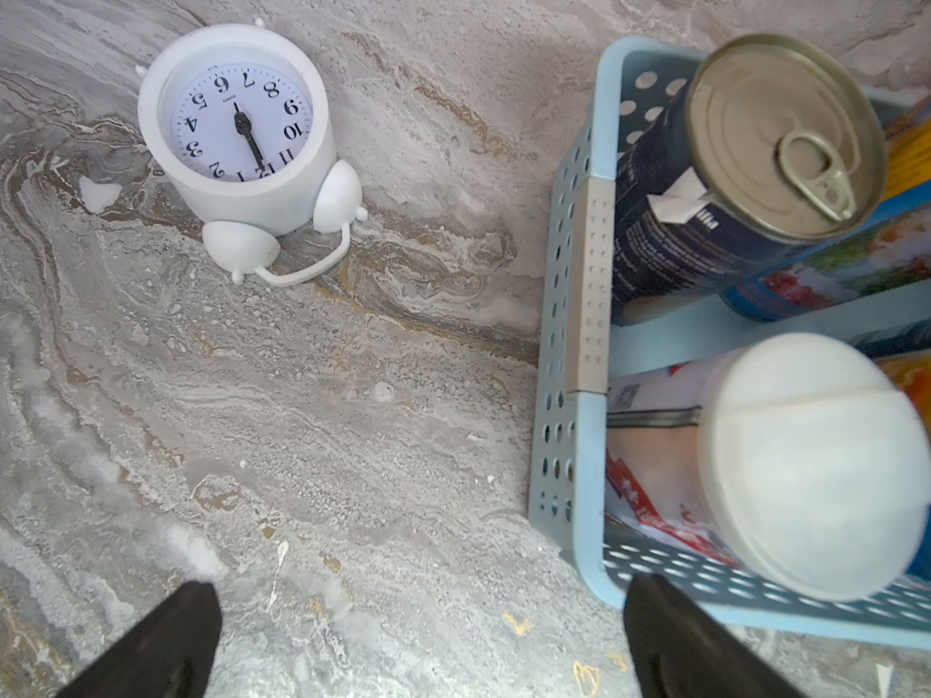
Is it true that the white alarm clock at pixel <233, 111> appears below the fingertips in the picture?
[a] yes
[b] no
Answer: b
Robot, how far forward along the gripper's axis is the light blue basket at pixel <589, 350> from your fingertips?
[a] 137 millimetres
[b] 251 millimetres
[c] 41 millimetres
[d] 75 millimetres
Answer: d
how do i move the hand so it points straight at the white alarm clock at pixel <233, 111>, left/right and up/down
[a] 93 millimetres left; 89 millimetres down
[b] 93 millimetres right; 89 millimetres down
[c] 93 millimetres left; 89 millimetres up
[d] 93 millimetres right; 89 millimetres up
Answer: c
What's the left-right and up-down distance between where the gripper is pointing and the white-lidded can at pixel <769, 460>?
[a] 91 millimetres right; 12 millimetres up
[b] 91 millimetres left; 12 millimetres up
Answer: a
